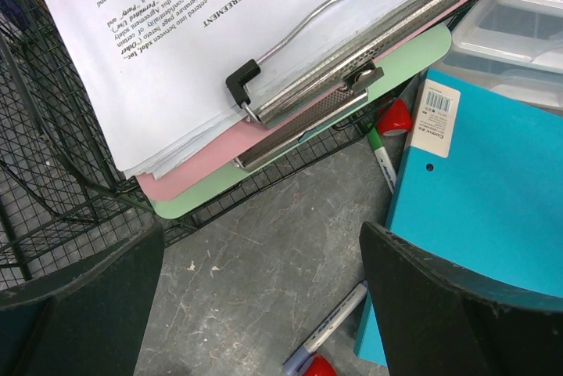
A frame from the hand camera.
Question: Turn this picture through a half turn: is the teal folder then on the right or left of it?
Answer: Left

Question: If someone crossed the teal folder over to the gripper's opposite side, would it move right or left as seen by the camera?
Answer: Left

